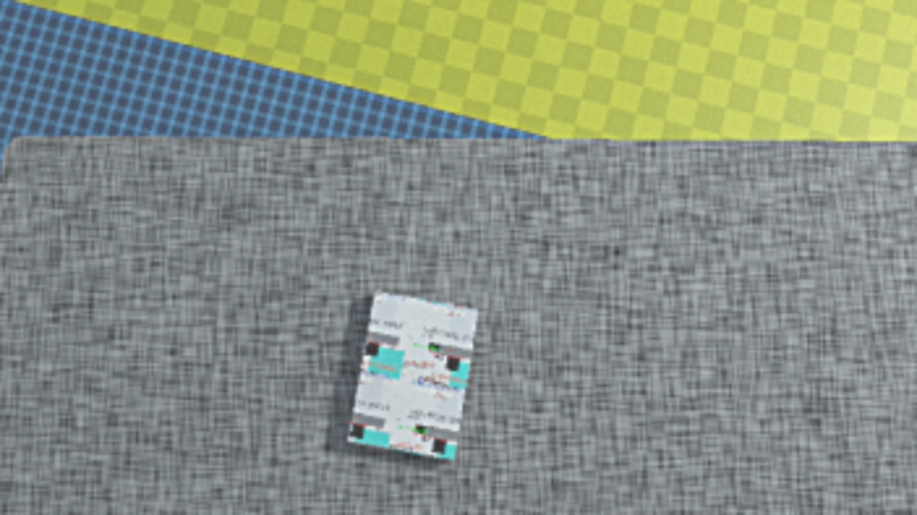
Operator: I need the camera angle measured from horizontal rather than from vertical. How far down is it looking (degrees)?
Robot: 80
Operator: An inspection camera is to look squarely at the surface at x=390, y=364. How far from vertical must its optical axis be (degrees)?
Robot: 0
